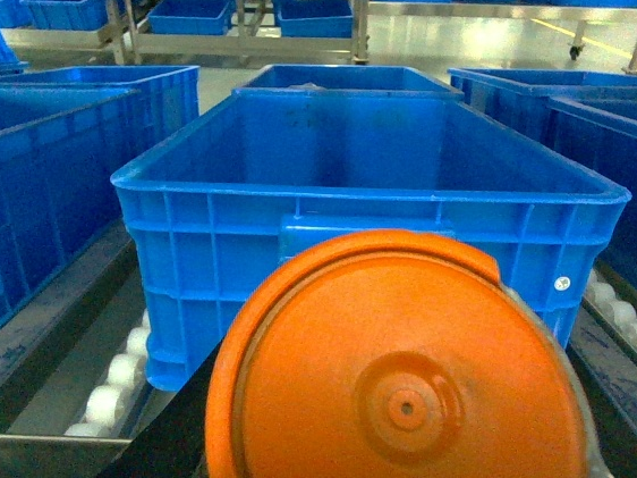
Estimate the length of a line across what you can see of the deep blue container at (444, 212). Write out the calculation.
Real size ~ 30.7 cm
Endpoints: (137, 249), (626, 191)
Size in pixels = sqrt((626 - 137)**2 + (249 - 191)**2) = 492 px
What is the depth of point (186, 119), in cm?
101.3
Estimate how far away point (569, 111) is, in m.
0.616
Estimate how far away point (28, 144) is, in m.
0.429
